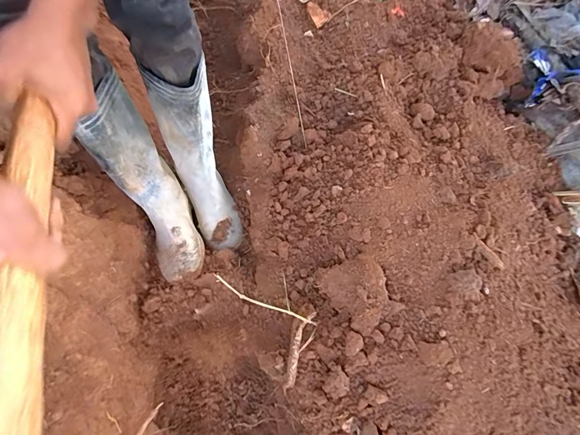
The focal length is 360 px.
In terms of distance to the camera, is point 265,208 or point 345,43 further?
point 345,43

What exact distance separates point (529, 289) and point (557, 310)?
0.315 feet

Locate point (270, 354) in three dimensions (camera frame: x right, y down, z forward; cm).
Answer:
(-3.2, 23.8, 63.0)

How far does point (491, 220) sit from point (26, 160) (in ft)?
2.211

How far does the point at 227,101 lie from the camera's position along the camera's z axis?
94.1cm

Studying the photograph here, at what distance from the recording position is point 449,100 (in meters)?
0.787

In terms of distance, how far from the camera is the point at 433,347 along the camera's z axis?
0.529m

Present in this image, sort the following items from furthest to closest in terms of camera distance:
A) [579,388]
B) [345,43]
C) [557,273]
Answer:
[345,43]
[557,273]
[579,388]

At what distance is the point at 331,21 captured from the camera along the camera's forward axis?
92.2 cm

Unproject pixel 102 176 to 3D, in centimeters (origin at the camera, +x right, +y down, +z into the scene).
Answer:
(-36.6, -8.2, 72.2)

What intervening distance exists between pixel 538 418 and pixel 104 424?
67.0 centimetres

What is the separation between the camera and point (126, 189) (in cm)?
65.8

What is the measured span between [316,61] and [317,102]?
0.133 metres

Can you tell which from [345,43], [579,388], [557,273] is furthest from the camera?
[345,43]

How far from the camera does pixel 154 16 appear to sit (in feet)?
1.605

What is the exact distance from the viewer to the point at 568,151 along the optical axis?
0.848 metres

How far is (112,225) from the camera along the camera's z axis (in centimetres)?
68.1

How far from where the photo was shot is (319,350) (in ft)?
1.966

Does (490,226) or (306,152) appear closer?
(490,226)

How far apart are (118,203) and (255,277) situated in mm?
311

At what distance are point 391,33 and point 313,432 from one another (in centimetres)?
91.7

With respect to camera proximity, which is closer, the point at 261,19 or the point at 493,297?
the point at 493,297

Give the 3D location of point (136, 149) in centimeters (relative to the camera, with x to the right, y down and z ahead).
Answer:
(-27.3, -12.3, 65.2)
